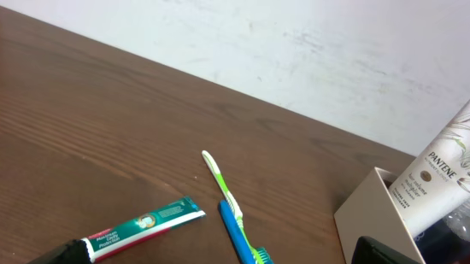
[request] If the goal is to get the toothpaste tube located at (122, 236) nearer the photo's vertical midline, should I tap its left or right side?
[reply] left
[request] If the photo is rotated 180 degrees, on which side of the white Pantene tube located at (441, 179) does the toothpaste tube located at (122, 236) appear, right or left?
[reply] right
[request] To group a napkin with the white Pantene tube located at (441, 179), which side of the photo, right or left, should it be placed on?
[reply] right
